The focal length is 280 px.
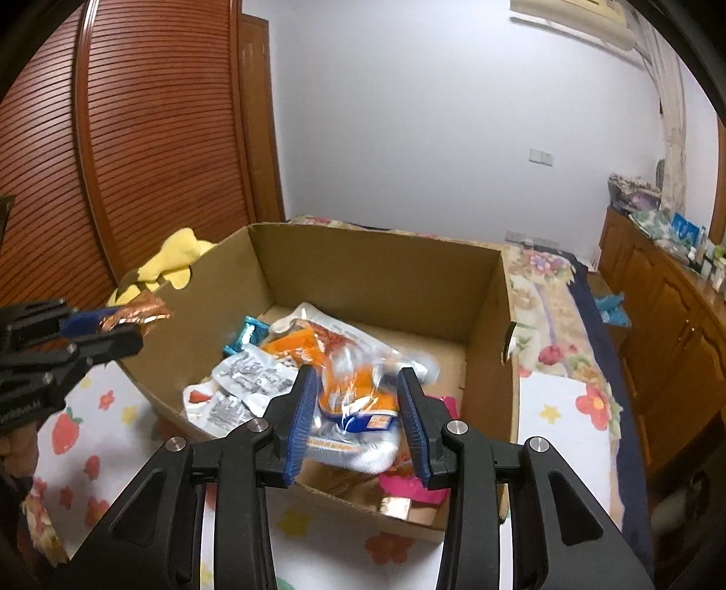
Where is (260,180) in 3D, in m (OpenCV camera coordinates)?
(-0.714, -0.896, 1.865)

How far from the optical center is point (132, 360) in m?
0.20

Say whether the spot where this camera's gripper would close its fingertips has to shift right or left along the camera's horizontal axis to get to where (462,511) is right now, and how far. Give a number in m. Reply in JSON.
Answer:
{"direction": "right", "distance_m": 0.023}

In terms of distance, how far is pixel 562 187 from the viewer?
4.500ft

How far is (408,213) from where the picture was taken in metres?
1.95

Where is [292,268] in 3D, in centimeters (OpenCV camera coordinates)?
(-8.0, -4.0, 34.5)

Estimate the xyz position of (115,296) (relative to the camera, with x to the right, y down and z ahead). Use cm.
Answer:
(-59.9, -1.1, 50.4)

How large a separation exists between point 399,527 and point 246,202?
1.29 metres

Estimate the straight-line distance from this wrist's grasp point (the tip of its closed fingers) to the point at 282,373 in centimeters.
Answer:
15.1

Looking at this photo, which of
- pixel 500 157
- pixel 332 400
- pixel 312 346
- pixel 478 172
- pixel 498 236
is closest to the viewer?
pixel 332 400

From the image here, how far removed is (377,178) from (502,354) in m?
1.95

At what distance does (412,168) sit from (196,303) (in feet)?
5.97

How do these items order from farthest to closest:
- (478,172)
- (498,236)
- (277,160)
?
(277,160) → (498,236) → (478,172)

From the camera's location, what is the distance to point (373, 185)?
6.303 feet

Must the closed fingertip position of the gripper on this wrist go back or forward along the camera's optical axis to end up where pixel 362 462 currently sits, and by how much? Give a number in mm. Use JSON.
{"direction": "back", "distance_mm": 30}

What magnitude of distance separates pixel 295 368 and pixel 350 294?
11.2 centimetres

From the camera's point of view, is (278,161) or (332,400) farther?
(278,161)

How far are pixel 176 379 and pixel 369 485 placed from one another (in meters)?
0.22

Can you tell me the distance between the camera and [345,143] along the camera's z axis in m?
1.80

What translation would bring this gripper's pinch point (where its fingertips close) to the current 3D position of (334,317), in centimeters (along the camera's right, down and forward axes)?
(-2.9, -1.4, 23.6)

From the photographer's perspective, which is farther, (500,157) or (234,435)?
(500,157)

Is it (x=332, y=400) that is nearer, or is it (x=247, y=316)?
(x=332, y=400)

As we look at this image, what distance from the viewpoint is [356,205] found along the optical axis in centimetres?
206.2

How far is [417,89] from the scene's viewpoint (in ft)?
4.57

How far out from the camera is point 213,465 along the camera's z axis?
0.199ft

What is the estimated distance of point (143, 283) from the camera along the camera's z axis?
549 mm

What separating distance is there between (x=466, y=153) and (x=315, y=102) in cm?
114.1
